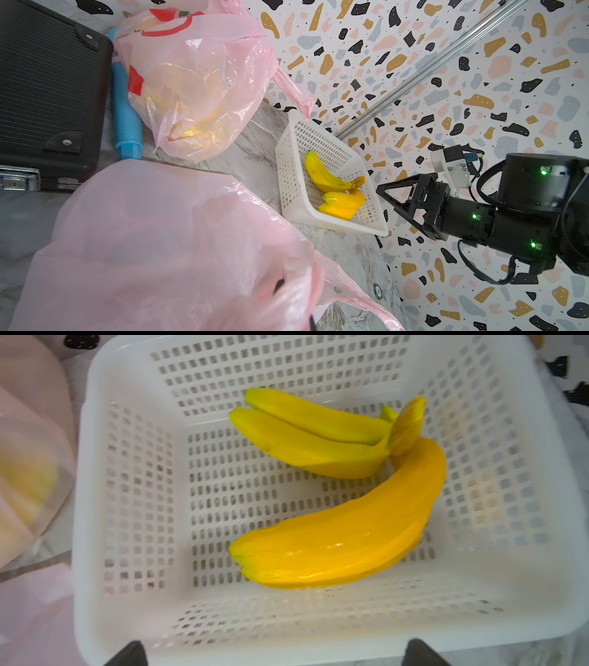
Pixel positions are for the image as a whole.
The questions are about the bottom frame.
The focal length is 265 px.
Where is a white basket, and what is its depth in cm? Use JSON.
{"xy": [575, 513], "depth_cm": 16.9}
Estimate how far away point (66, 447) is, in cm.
31.0
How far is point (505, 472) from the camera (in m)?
0.20
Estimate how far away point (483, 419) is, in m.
0.21
